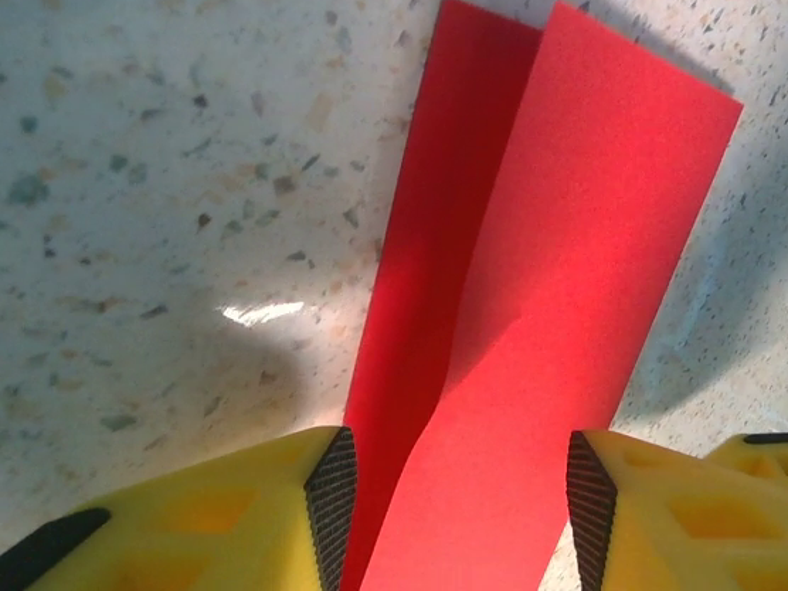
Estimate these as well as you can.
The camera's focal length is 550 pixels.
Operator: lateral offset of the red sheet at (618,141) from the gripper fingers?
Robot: Should be 3.2 cm right.
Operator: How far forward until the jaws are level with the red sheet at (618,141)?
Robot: 4.6 cm.
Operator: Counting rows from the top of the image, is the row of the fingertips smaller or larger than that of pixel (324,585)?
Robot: The row number is smaller for the fingertips.
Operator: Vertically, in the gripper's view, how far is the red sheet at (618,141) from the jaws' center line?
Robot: That's 4.1 cm up, gripper frame.
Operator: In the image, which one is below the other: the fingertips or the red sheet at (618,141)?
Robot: In the image, the fingertips are below the red sheet at (618,141).
